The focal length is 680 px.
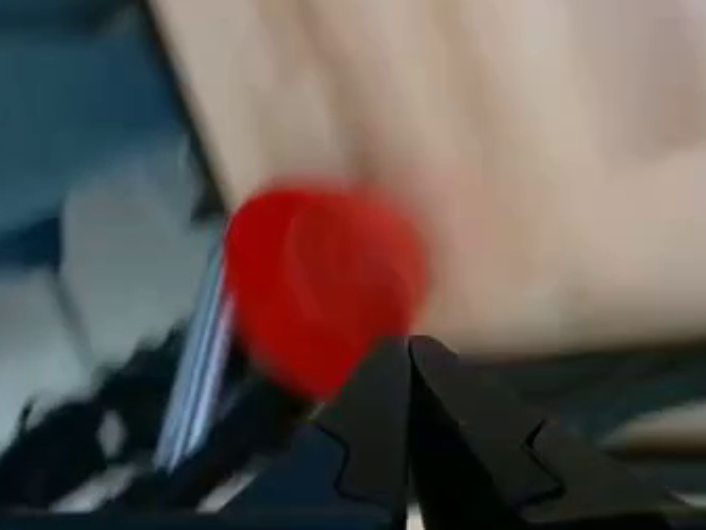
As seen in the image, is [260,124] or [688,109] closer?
[688,109]

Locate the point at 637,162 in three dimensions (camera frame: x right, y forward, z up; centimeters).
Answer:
(12.1, 28.8, 4.4)

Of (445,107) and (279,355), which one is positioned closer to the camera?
(445,107)

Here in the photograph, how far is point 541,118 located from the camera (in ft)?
1.000

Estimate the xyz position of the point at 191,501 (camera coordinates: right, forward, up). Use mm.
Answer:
(-84, 358, -124)

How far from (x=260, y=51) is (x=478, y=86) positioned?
0.131 m

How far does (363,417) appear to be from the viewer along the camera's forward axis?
0.076m

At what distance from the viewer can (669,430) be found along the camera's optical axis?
301 millimetres

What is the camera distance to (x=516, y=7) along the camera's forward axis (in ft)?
0.969

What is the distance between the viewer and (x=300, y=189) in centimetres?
37.2

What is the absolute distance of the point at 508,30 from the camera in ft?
0.986

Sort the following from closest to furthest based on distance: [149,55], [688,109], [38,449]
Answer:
[688,109] < [149,55] < [38,449]

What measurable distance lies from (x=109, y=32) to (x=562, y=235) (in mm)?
317

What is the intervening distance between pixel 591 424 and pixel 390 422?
23.7cm

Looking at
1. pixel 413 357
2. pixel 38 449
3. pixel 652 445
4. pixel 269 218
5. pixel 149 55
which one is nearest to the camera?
pixel 413 357

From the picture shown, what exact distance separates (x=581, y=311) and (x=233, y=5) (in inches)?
9.78

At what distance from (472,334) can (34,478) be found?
0.396 m

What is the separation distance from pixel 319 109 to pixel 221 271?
0.120m

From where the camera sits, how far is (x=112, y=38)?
1.454 feet

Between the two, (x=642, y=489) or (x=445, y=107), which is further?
(x=445, y=107)

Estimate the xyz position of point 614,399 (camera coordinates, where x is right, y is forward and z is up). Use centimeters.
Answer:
(10.9, 28.3, -5.6)

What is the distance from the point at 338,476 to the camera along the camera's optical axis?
0.206 feet

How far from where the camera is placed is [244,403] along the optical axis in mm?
425
